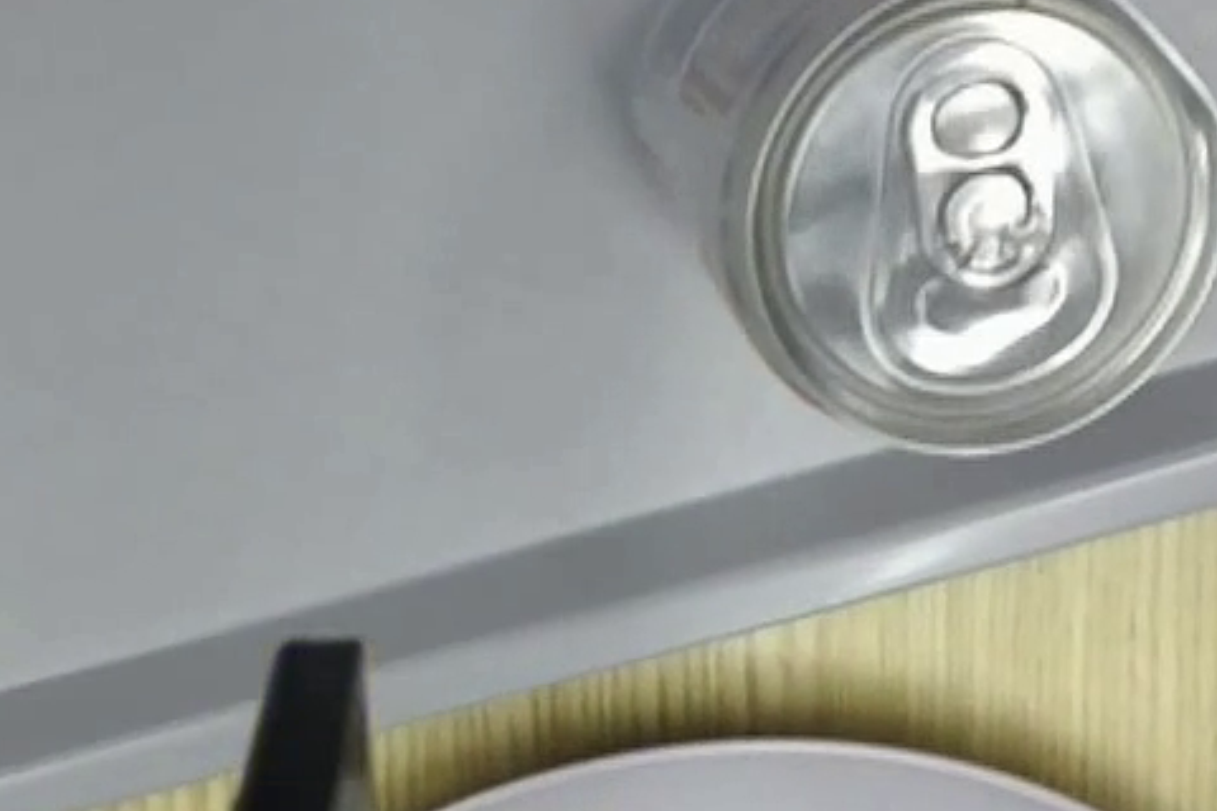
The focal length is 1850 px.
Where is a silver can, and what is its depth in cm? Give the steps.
Location: (924, 120)
Edges: (724, 280), (1162, 36)
Span in pixels = √((1162 − 724)² + (280 − 36)²) = 501 px
True span ≈ 5.3 cm
Distance = focal length × true span ÷ span in pixels = 1850 × 5.3 ÷ 501 = 19.6 cm
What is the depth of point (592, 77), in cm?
30.0
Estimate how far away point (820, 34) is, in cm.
20.1
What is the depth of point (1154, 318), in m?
0.210
